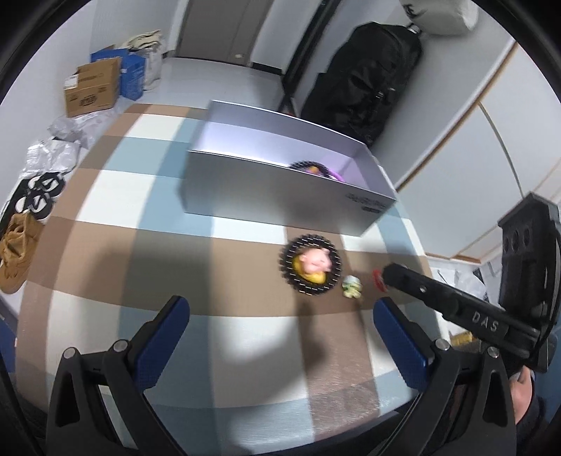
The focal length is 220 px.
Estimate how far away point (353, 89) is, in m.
0.382
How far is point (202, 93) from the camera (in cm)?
112.4
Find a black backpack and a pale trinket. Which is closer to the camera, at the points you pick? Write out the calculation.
Black backpack: at (368, 81), depth ≈ 35.0 cm
Pale trinket: at (351, 287), depth ≈ 17.9 cm
Comparison: 17.9 < 35.0
Closer: pale trinket
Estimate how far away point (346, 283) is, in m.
0.181
